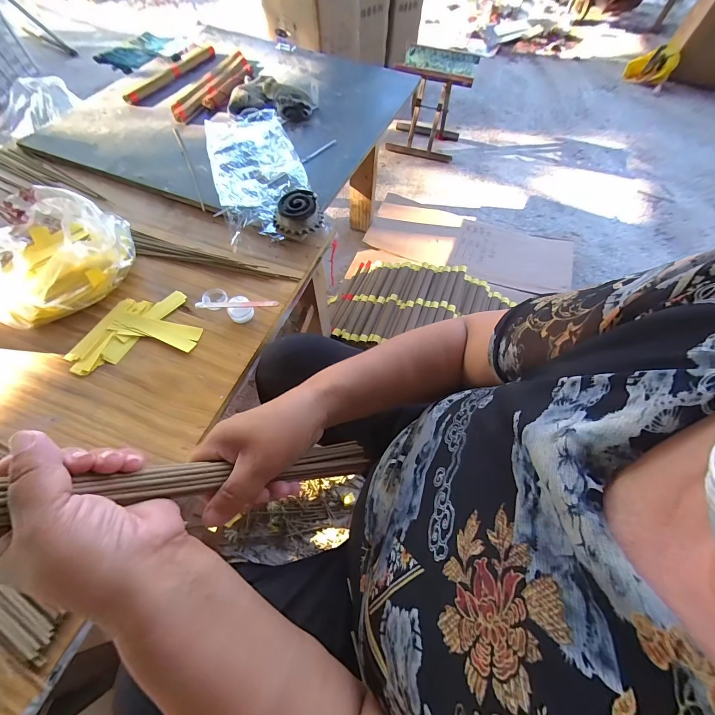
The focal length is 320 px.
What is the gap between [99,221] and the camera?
480 mm

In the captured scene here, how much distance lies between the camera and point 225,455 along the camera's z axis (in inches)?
9.13

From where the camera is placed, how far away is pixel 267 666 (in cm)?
18.9

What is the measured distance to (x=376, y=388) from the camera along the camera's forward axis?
28.2 centimetres

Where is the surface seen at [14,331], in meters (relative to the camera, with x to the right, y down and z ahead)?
(-0.506, -0.038, 0.468)

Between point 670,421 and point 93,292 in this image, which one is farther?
point 93,292

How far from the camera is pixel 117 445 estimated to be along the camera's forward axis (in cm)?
40.2

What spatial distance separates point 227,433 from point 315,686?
0.550 ft

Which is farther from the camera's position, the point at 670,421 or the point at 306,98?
the point at 306,98

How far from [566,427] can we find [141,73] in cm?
121.1

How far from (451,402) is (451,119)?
1.876m

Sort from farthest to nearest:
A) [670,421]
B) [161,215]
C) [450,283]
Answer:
[450,283], [161,215], [670,421]

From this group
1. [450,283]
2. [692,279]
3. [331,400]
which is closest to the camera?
[692,279]

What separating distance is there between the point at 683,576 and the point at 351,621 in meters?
0.332

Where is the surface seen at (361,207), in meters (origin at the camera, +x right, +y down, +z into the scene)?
(0.015, -0.528, 1.115)

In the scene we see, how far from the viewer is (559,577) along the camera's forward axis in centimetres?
13.8

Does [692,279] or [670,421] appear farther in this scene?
[692,279]

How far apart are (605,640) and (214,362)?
1.538 feet

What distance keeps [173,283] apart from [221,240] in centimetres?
11.5

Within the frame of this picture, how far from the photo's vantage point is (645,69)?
178.3cm

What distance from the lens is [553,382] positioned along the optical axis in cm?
18.9

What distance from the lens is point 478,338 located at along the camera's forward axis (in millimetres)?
301

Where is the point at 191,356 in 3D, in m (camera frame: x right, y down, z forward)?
(-0.244, -0.001, 0.466)
